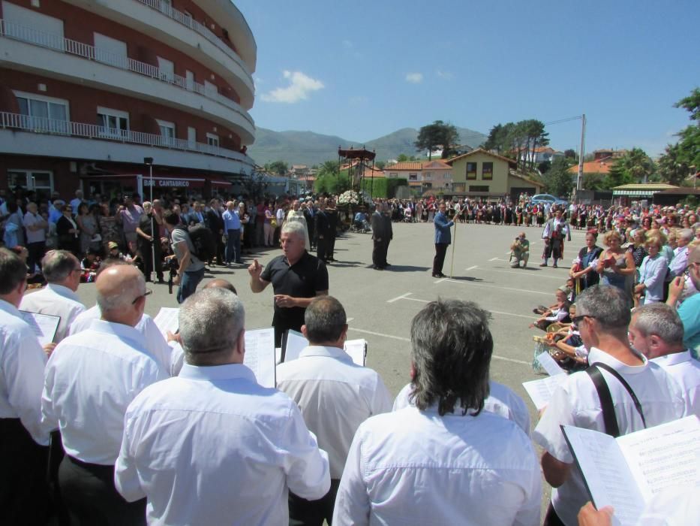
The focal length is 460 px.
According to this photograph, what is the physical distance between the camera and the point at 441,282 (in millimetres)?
11414

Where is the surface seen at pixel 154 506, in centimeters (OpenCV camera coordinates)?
(-72, 90, 168)

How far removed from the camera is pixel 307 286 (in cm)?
424

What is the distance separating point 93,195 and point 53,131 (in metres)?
3.14

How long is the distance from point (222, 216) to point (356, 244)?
268 inches

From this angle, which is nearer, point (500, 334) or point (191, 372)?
point (191, 372)

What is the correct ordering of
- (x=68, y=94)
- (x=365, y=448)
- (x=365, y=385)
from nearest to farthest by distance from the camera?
(x=365, y=448) → (x=365, y=385) → (x=68, y=94)

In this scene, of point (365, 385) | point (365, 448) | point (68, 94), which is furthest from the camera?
point (68, 94)

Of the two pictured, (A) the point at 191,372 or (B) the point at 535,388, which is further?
(B) the point at 535,388

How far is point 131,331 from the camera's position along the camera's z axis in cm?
230

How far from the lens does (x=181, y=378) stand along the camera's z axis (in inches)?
68.4

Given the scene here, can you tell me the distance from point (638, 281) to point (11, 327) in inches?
364

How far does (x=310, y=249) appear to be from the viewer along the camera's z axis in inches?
614

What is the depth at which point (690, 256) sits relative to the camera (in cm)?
449

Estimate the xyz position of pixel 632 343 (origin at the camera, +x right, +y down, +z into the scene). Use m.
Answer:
(1.65, 0.47, 2.67)

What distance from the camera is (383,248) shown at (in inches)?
498

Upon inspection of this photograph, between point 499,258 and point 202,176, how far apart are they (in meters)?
18.2

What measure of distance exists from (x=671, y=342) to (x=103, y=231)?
12.4 m

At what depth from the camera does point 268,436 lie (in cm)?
162

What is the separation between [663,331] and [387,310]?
6190mm

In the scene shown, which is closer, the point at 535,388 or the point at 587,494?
the point at 587,494

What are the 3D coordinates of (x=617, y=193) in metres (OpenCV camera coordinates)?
(27.63, -7.16, 47.09)

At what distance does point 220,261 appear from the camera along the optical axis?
12961mm
